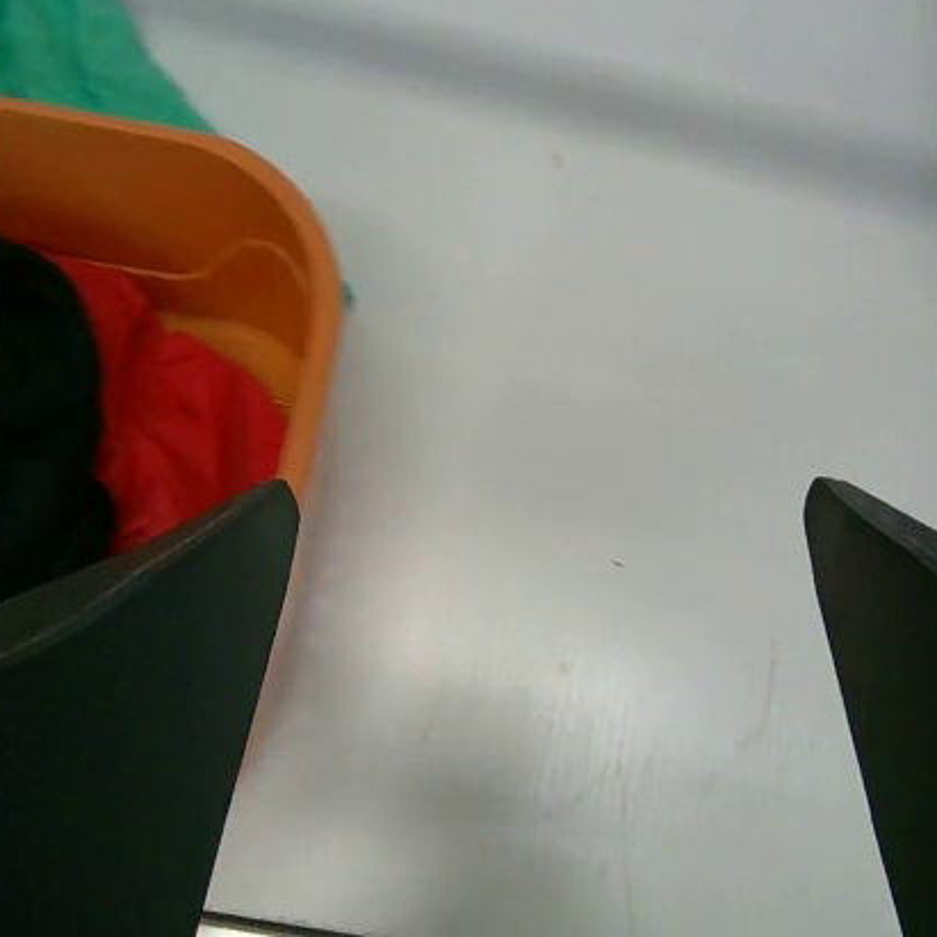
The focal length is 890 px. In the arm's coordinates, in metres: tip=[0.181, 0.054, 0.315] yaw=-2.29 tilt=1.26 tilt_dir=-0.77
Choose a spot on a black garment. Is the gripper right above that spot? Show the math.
Black garment: at (17, 514)
Spot straight below the gripper: (473, 663)
Gap right in the image ≈ -0.159 m
Gap up in the image ≈ 0.035 m
Image right, in the arm's axes = (cos(yaw), sin(yaw)) = (cos(-2.29), sin(-2.29)) = (-0.659, -0.752)
Image up, in the arm's axes = (-sin(yaw), cos(yaw)) = (0.752, -0.659)
Move = gap right · image right + gap up · image up = -0.159 · (-0.659, -0.752) + 0.035 · (0.752, -0.659) = (0.131, 0.097) m
New position = tip + move = (0.181, 0.054) + (0.131, 0.097) = (0.312, 0.151) m
Length of the move = √(0.131² + 0.097²) = 0.163 m
Lined up (within 0.02 m)? 0.163 ≥ 0.02, so no
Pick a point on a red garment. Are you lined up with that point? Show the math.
Red garment: at (194, 425)
Spot straight below the gripper: (473, 663)
Gap right in the image ≈ -0.126 m
Gap up in the image ≈ 0.092 m
Image right, in the arm's axes = (cos(yaw), sin(yaw)) = (cos(-2.29), sin(-2.29)) = (-0.659, -0.752)
Image up, in the arm's axes = (-sin(yaw), cos(yaw)) = (0.752, -0.659)
Move = gap right · image right + gap up · image up = -0.126 · (-0.659, -0.752) + 0.092 · (0.752, -0.659) = (0.152, 0.034) m
New position = tip + move = (0.181, 0.054) + (0.152, 0.034) = (0.333, 0.088) m
Length of the move = √(0.152² + 0.034²) = 0.156 m
Lined up (within 0.02 m)? 0.156 ≥ 0.02, so no
